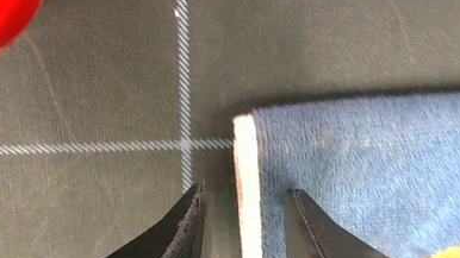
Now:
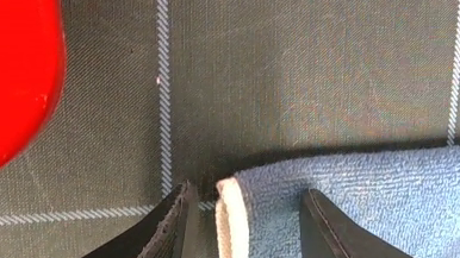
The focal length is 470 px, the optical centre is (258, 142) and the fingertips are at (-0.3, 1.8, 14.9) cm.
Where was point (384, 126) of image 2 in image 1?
[413, 66]
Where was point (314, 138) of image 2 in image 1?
[338, 76]
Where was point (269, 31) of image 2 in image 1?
out of view
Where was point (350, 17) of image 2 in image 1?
out of view
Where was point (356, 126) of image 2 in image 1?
[383, 65]
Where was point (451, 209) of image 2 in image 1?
out of view
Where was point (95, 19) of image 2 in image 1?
out of view
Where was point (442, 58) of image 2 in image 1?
out of view
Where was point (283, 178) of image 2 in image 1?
[301, 122]
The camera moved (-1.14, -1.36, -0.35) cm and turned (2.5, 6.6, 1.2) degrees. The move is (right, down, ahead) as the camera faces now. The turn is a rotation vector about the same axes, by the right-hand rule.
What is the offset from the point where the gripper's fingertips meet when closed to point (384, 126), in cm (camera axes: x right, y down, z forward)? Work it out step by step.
Match in image 1: (413, 66)
Lens distortion: small
Without the rotation = (413, 66) rotated by (-2.5, -6.6, -1.2) degrees = (353, 86)
Shift in y = 86 - 126 = -40 px
Pixels from centre = 86 - 142 = -56 px
Depth = (focal length · move down - pixels from centre · move ahead) / shift = (470 · (-1.36) - (-56) · (-0.35)) / (-40) = (-639.2 - 19.6) / (-40) = -658.8 / (-40) = 16.5 cm
Right of the camera = (x - centre x) · depth / focal length = (384 - 258) · 16.5 / 470 = 4.4 cm
Down from the camera = (y - centre y) · depth / focal length = (126 - 142) · 16.5 / 470 = -0.6 cm
Offset = (right, down, depth) - fingertips = (4.4, -0.6, 16.5) - (-0.3, 1.8, 14.9) = (4.7, -2.4, 1.6) cm
Would closing now pinch that exact spot? no
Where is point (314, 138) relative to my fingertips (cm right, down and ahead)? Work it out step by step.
Match in image 1: (338, 76)
Lens distortion: small
Without the rotation = (338, 76) rotated by (-2.5, -6.6, -1.2) degrees = (282, 96)
Shift in y = 96 - 138 = -42 px
Pixels from centre = 96 - 142 = -46 px
Depth = (focal length · move down - pixels from centre · move ahead) / shift = (470 · (-1.36) - (-46) · (-0.35)) / (-42) = (-639.2 - 16.1) / (-42) = -655.3 / (-42) = 15.6 cm
Right of the camera = (x - centre x) · depth / focal length = (314 - 258) · 15.6 / 470 = 1.9 cm
Down from the camera = (y - centre y) · depth / focal length = (138 - 142) · 15.6 / 470 = -0.1 cm
Offset = (right, down, depth) - fingertips = (1.9, -0.1, 15.6) - (-0.3, 1.8, 14.9) = (2.2, -1.9, 0.7) cm
Would closing now pinch that exact spot? no
